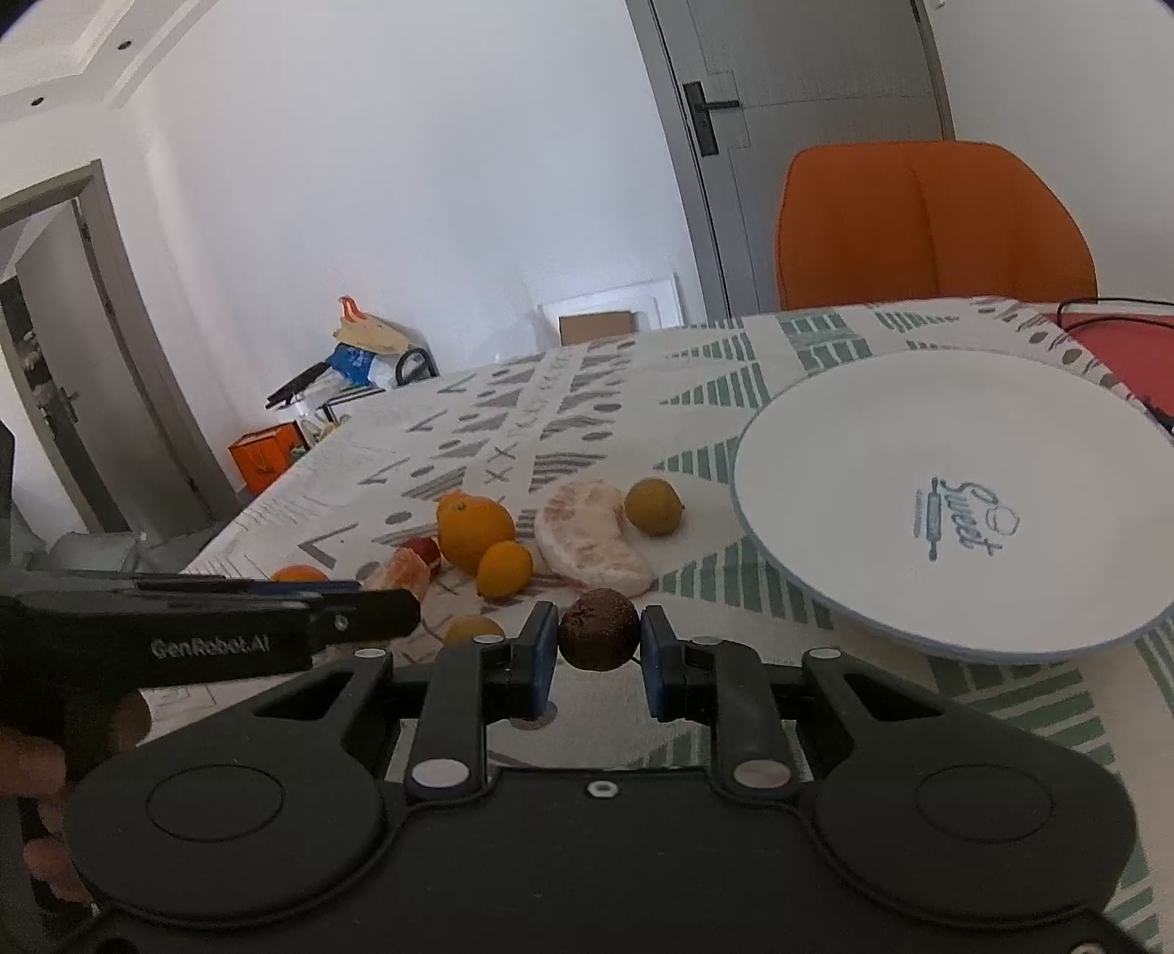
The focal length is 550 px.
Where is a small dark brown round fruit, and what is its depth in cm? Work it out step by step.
Pixel: (600, 630)
Edge pixels: (599, 588), (599, 671)
Apparent span = 671 - 588 = 83 px
Physical span ~ 2.0 cm
Depth = focal length * physical span / apparent span = 550 * 2.0 / 83 = 13.3 cm
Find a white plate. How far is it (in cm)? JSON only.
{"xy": [954, 507], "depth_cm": 20.6}
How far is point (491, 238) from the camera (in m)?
1.67
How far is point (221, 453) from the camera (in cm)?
230.4
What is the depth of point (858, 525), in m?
0.21
